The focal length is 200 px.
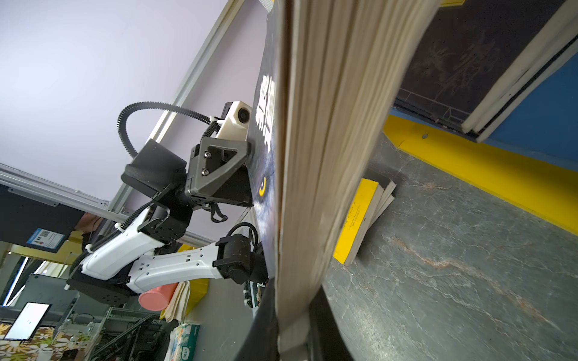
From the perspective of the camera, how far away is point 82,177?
592mm

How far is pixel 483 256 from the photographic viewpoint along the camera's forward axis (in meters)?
0.25

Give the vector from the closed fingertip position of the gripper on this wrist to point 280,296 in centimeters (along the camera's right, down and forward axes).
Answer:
(-0.3, -1.3, -2.8)

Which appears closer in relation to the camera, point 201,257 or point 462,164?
point 462,164

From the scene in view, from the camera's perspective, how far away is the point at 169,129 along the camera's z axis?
597 millimetres

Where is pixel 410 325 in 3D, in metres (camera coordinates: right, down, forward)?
(0.159, 0.192, 0.273)

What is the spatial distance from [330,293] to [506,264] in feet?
0.84

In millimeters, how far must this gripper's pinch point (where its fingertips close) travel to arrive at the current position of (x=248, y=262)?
403

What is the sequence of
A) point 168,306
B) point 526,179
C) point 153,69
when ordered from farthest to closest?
1. point 168,306
2. point 153,69
3. point 526,179

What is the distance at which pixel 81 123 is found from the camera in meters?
0.53

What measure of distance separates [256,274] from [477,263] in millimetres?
411

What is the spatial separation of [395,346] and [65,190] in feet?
2.88

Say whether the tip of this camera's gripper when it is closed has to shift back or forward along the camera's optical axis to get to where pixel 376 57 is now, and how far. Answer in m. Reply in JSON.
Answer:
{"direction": "back", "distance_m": 0.049}

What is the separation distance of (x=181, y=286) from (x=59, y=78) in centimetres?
64.2

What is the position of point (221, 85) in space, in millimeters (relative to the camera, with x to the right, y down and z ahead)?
(-205, -241, 591)

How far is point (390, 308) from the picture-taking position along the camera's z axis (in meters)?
0.30

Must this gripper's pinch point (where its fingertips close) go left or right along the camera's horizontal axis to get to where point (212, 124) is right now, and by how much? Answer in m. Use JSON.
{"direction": "left", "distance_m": 0.113}

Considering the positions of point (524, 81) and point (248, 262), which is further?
point (248, 262)

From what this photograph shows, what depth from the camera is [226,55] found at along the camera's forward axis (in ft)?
1.84

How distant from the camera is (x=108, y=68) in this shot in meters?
0.50

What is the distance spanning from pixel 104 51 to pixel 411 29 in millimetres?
691

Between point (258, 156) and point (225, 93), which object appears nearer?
point (258, 156)

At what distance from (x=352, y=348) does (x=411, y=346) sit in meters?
0.09

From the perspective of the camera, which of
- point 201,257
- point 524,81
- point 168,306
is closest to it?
point 524,81

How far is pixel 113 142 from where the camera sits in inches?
22.55

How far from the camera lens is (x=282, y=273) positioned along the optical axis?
63 millimetres

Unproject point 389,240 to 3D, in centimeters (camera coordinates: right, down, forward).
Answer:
(16.6, 10.5, 34.4)
